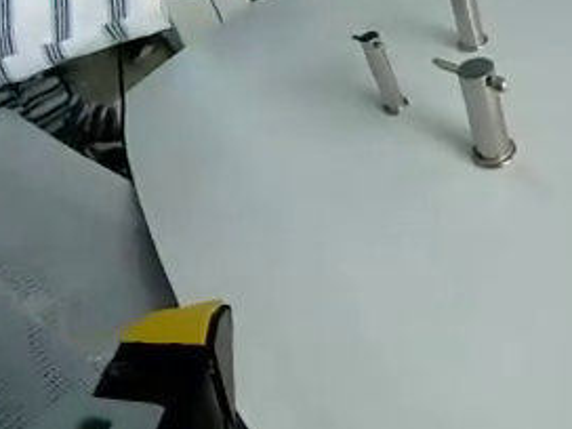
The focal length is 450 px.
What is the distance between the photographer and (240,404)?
0.744 feet

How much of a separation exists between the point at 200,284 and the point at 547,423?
8.67 inches

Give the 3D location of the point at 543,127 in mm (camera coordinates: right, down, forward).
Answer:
(156, -51, 235)

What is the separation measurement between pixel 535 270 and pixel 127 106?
0.550 m

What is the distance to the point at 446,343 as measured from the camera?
19.1cm

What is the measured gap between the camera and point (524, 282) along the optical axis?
187 mm

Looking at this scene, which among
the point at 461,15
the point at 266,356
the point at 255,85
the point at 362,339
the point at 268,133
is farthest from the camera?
the point at 255,85

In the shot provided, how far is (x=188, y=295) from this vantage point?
29.7 centimetres

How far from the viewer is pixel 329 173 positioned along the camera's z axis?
304 mm

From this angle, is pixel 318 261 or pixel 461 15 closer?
pixel 318 261

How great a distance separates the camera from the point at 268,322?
0.251 m

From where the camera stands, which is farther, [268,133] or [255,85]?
[255,85]

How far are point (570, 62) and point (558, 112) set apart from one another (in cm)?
5.9

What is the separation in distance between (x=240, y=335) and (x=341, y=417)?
3.17 inches

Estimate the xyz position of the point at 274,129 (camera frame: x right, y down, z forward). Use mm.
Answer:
(-11, -70, 371)

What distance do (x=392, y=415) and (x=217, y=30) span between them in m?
0.587

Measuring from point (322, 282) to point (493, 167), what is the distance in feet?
0.391

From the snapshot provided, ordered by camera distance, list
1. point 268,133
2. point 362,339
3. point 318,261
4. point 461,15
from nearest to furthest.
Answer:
point 362,339 < point 318,261 < point 461,15 < point 268,133

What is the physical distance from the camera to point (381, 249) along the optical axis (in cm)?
24.4

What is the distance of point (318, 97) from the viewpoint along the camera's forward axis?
373 mm

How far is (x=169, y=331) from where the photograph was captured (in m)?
0.103

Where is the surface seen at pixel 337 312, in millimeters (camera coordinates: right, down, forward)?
(25, 52, 233)

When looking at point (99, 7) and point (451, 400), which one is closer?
point (451, 400)
